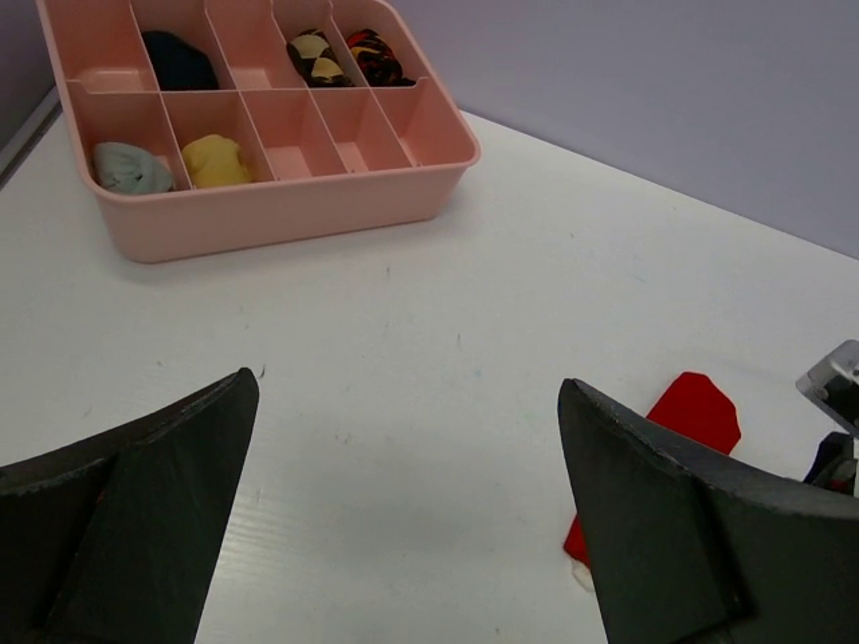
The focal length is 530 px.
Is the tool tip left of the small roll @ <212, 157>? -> nope
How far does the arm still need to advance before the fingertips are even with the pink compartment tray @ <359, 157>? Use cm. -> around 38.0 cm
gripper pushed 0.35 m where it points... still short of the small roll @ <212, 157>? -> nope
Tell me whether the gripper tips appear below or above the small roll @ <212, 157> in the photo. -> below
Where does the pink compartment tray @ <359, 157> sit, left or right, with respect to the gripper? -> left
